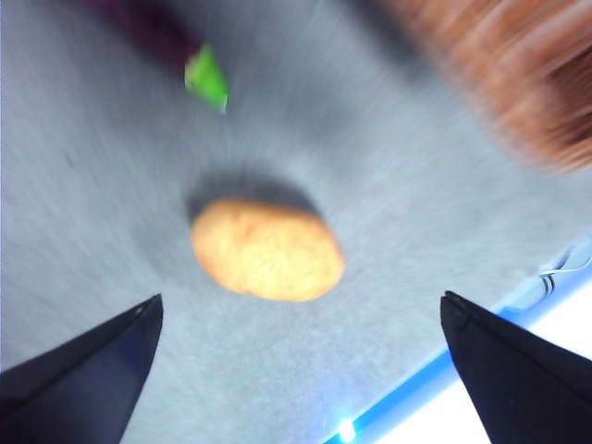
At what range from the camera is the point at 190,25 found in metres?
0.277

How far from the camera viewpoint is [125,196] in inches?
10.77

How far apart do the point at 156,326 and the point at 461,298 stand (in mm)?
80

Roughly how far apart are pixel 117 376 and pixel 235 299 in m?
0.199

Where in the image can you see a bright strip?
(444, 389)

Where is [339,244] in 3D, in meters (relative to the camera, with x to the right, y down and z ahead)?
(0.025, 0.015, 0.294)

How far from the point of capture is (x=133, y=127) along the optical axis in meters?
0.274

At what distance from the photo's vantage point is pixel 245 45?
0.927 feet

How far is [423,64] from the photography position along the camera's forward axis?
300 millimetres

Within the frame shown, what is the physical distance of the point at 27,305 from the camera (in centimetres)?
26.6

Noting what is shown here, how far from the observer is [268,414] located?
29.1cm

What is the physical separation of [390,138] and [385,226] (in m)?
0.062

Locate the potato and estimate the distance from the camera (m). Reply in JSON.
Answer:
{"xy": [266, 251], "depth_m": 0.230}

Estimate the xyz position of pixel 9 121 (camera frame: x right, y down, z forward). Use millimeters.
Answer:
(-184, -64, 264)

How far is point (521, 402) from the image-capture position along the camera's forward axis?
0.075 metres

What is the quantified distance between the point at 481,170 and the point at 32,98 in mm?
306

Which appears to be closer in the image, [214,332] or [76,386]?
[76,386]

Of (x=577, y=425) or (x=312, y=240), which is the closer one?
(x=577, y=425)

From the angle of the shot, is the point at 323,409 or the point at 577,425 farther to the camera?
the point at 323,409
